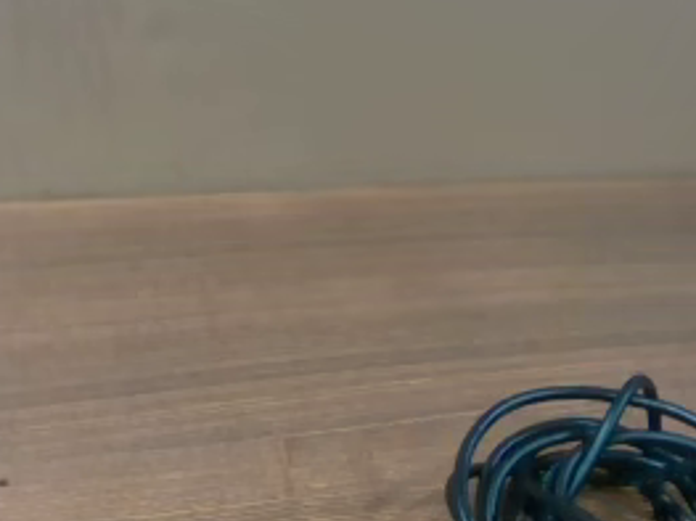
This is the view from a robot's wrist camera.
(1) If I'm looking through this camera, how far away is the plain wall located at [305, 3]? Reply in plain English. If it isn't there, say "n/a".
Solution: Maybe 23.1 in.
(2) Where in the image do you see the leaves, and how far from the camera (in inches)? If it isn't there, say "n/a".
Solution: n/a
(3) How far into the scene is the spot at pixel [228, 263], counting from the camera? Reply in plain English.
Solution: Its depth is about 20.9 in.
